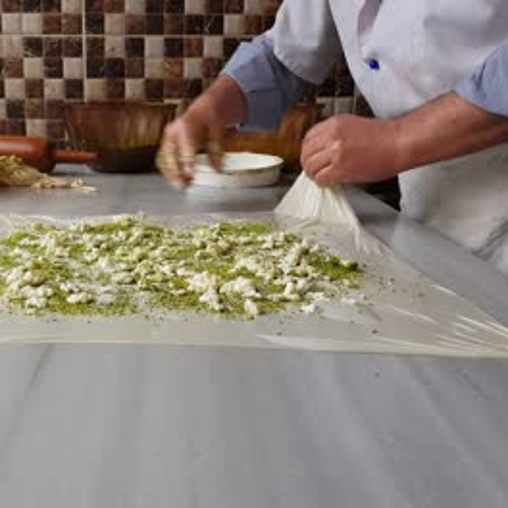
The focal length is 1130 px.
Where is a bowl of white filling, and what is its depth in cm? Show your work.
Position in the image: (239, 170)
Endpoints: (197, 172), (279, 168)
Span in the image = sqrt((279 - 197)^2 + (172 - 168)^2) = 82 px
Actual span ≈ 15.5 cm
Distance = focal length * actual span / span in the image = 1130 * 15.5 / 82 = 213.6 cm
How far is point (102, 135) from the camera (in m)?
2.29
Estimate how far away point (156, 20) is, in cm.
249.4
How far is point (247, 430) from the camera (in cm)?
113.3
